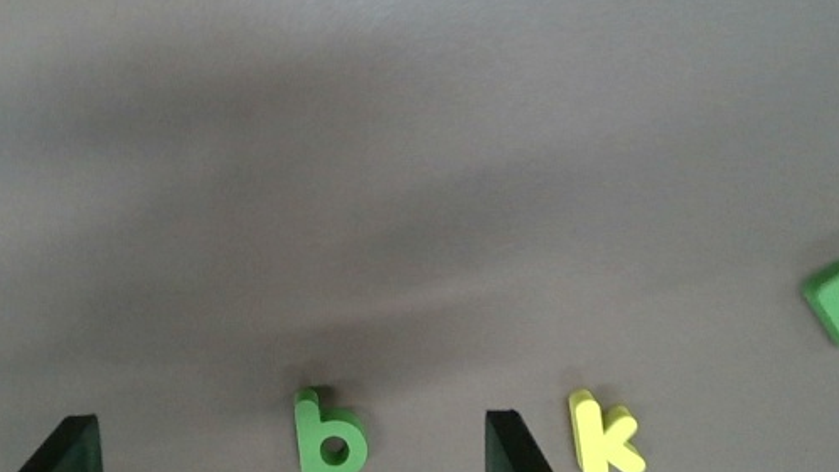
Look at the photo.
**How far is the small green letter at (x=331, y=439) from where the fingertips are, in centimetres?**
8.0 centimetres

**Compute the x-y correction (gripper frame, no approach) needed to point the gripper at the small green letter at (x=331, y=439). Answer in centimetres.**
right 0.9 centimetres, down 4.1 centimetres

